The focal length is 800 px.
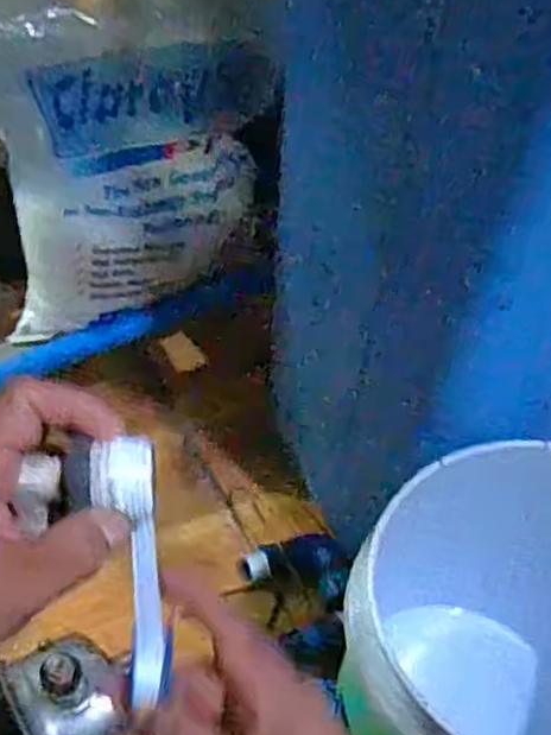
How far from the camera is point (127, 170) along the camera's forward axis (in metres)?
0.846

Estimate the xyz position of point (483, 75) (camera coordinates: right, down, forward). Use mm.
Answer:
(187, -261, 842)

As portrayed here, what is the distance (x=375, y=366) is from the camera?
941 mm

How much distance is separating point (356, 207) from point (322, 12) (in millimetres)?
183

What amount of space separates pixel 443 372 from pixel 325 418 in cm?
14.1

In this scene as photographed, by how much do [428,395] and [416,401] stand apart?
14mm

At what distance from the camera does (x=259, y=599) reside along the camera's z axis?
91.5cm

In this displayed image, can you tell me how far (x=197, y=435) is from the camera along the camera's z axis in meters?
1.065

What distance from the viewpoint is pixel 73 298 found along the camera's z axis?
2.999 ft

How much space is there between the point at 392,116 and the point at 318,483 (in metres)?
0.393

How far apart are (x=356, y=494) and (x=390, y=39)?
46.0 centimetres

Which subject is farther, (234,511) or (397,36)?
(234,511)

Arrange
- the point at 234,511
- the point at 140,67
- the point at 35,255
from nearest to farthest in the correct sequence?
the point at 140,67
the point at 35,255
the point at 234,511

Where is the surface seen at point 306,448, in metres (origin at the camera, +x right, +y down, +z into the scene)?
(0.037, 0.099, 0.973)

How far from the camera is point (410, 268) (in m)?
0.915

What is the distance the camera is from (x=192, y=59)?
0.836m

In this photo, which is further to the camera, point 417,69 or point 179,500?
point 179,500

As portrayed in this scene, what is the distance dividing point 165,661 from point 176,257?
64.9cm

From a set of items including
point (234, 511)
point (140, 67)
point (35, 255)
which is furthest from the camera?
point (234, 511)

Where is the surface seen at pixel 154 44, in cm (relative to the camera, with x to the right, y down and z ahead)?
(-11.6, -29.5, 81.5)

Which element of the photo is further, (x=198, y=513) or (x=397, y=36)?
(x=198, y=513)

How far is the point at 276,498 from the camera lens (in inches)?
39.21

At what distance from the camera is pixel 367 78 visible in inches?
34.41
